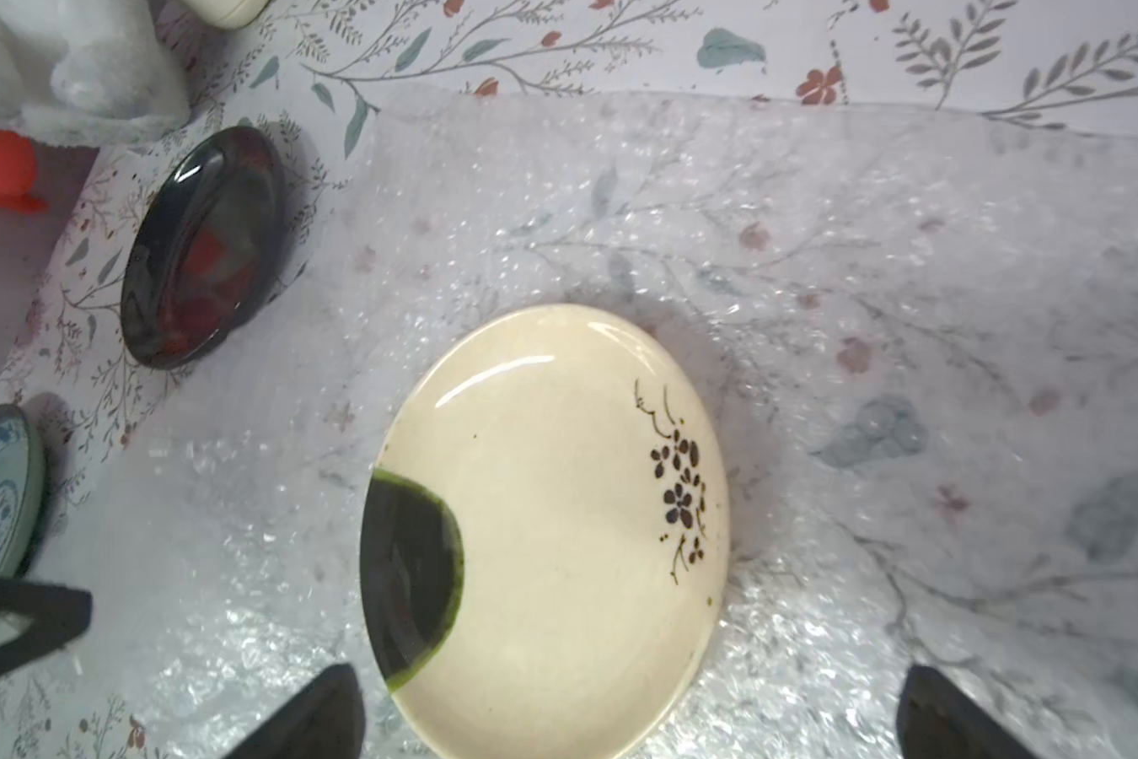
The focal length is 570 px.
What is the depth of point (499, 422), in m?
0.24
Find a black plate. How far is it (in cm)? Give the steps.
Location: (206, 246)
Edge pixels: (143, 365), (270, 141)
Span in pixels = √((270 − 143)² + (365 − 141)²) = 257 px
True span ≈ 14.8 cm
Distance from the camera = focal length × true span ÷ span in pixels = 570 × 14.8 ÷ 257 = 32.8 cm
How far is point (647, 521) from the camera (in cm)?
20.4
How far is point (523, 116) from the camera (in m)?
0.28
